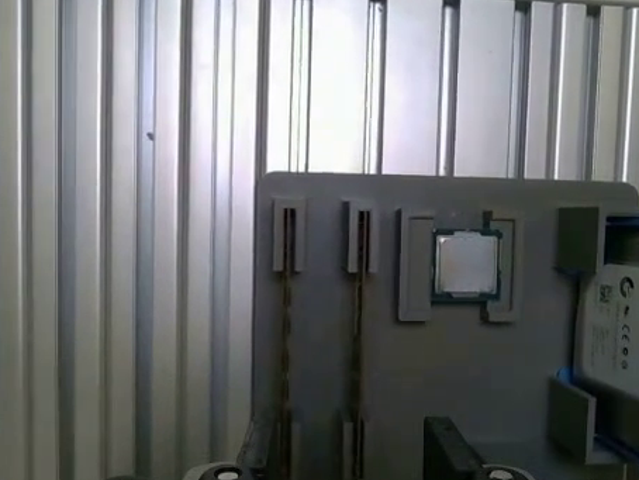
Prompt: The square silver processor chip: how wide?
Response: 1.3 inches, roughly.

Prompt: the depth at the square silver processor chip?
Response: 11.1 inches or so.

